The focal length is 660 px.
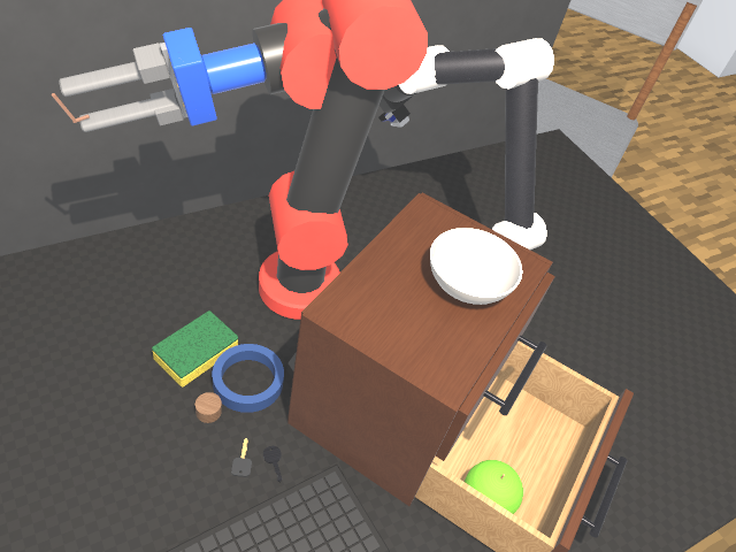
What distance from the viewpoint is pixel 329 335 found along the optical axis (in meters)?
0.733

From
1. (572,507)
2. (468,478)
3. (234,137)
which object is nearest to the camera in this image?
(572,507)

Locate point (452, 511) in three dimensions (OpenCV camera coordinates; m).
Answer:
(0.108, 0.300, 0.837)

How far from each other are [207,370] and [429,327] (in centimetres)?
37.2

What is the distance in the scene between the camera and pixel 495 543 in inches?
32.52

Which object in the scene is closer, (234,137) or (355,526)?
(355,526)

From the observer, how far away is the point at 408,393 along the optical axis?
0.715m

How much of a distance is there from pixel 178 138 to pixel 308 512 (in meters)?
0.705

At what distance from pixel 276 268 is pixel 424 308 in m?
0.362

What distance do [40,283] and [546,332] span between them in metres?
0.815

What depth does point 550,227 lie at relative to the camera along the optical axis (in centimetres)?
129.0

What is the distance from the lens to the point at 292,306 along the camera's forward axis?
1.018m

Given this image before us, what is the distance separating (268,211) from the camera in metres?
1.197

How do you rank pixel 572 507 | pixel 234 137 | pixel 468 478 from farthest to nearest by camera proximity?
1. pixel 234 137
2. pixel 468 478
3. pixel 572 507

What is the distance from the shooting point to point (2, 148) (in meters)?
1.039

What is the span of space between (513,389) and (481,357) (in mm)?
82

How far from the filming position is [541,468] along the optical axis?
92.3 cm

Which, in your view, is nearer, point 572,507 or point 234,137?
point 572,507

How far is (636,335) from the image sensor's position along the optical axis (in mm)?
1134

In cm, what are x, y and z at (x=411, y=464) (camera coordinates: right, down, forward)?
(5.3, 22.9, 80.0)

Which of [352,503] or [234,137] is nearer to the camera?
[352,503]

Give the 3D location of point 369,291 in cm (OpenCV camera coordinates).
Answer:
(0.2, 1.8, 77.9)

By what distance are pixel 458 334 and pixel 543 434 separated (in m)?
0.304
